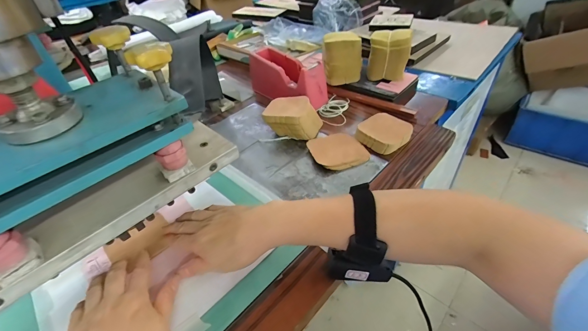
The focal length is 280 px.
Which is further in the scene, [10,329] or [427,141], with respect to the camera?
[427,141]

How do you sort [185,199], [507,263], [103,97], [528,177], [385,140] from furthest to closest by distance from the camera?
1. [528,177]
2. [385,140]
3. [185,199]
4. [103,97]
5. [507,263]

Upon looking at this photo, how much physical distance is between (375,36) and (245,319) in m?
0.565

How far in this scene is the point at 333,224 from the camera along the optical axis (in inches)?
10.99

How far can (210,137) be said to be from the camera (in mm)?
378

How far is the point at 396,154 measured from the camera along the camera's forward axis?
48.3 cm

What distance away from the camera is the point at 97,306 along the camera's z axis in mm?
271

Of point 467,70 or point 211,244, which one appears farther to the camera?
point 467,70

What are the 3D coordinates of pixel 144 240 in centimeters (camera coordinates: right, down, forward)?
(-20.3, 10.2, 38.0)

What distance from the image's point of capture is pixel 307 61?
763 mm

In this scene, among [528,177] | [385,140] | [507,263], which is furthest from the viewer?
[528,177]

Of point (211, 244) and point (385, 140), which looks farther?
point (385, 140)

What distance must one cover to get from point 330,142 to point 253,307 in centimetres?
30.4

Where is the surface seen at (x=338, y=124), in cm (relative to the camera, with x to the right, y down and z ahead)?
(9.1, -8.4, 56.8)

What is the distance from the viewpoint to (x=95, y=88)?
0.308 meters

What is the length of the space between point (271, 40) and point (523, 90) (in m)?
1.513

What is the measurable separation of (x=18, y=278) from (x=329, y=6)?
2.803 ft

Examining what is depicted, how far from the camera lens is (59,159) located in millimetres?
226

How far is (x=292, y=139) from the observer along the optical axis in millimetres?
537

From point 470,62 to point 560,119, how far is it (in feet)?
4.348

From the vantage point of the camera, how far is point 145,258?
0.340 m

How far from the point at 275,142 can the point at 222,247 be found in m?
0.277

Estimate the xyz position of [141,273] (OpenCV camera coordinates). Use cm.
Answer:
(-16.8, 11.9, 30.7)
